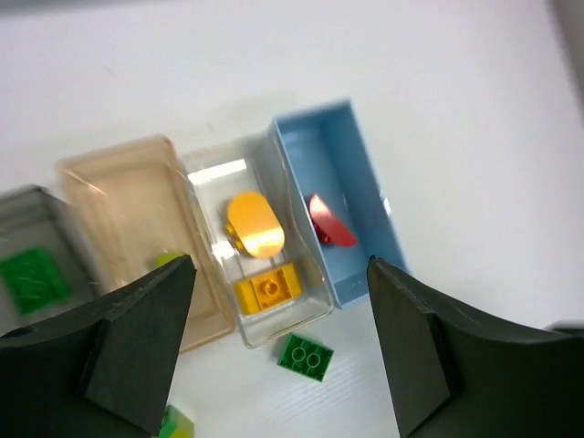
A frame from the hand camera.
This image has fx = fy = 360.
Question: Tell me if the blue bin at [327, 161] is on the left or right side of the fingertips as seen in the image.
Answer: Right.

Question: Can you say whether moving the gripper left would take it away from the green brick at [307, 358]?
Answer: Yes.

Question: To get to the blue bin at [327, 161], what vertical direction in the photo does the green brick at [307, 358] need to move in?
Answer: Up.

